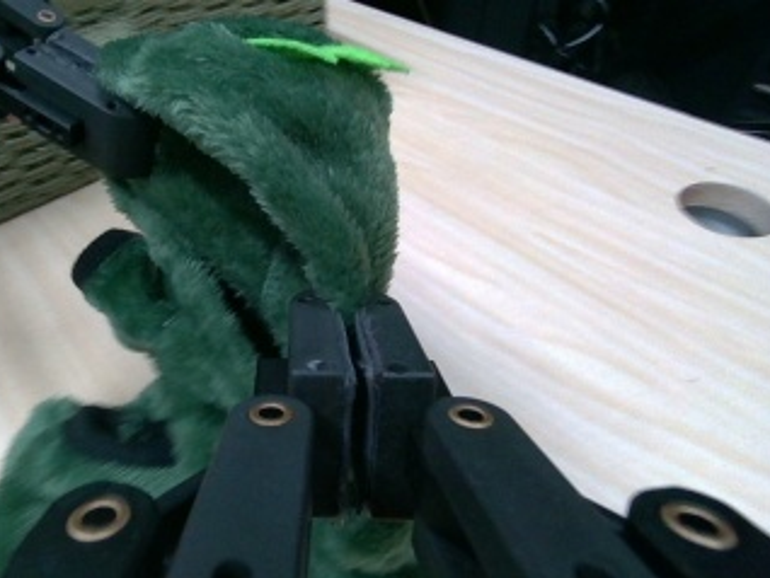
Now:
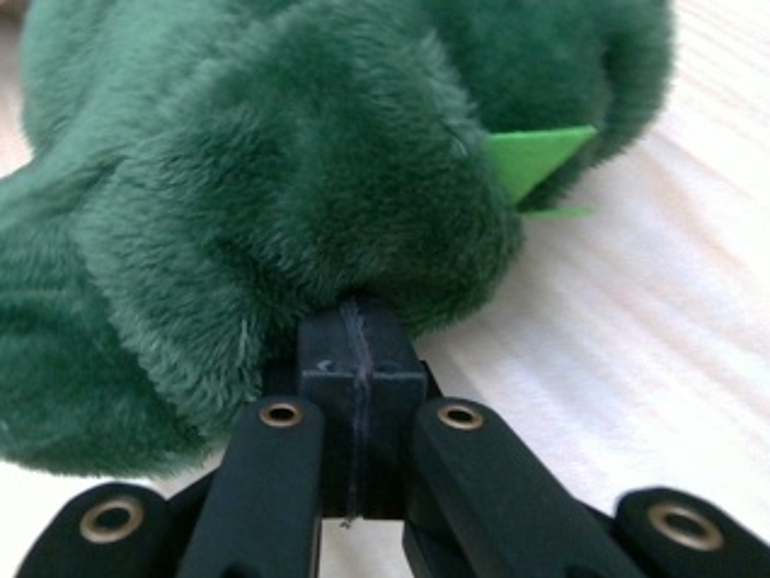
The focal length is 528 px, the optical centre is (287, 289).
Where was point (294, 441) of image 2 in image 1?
on the gripper
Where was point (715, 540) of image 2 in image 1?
on the gripper
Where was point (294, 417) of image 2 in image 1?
on the gripper
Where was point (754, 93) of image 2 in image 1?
hidden
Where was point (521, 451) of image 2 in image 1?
on the gripper
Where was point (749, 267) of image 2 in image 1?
hidden
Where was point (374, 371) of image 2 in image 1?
on the gripper
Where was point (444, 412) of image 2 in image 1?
on the gripper
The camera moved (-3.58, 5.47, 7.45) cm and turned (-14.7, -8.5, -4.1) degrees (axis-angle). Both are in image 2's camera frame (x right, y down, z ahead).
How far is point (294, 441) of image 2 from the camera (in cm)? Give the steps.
In image 1: it moves with the camera, so can't triangulate
Depth ≈ 6.5 cm
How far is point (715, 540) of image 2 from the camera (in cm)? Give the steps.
In image 1: it moves with the camera, so can't triangulate
Depth ≈ 5.2 cm
